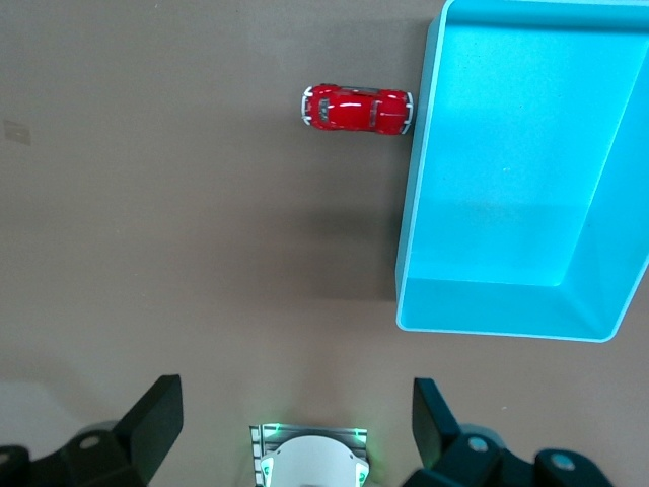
Provide the 3D position vector of the red beetle toy in the camera's frame, axes x right, y down, z forward, in millimeters.
Answer: (31, -137, 395)
